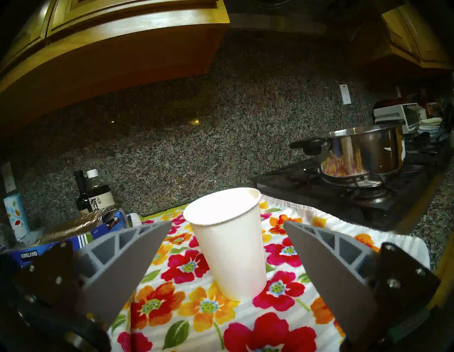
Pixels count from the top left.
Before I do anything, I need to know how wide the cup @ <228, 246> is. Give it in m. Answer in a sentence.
The physical width of the cup @ <228, 246> comes out to 0.064 m.
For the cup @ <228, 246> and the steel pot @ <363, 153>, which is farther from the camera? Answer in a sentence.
Of the cup @ <228, 246> and the steel pot @ <363, 153>, the one sitting further away is the steel pot.
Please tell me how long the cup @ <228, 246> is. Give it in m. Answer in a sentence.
End to end, the cup @ <228, 246> spans about 0.125 m.
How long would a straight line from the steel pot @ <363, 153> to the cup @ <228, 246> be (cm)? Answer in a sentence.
A straight line from the steel pot @ <363, 153> to the cup @ <228, 246> would be 28.9 cm long.
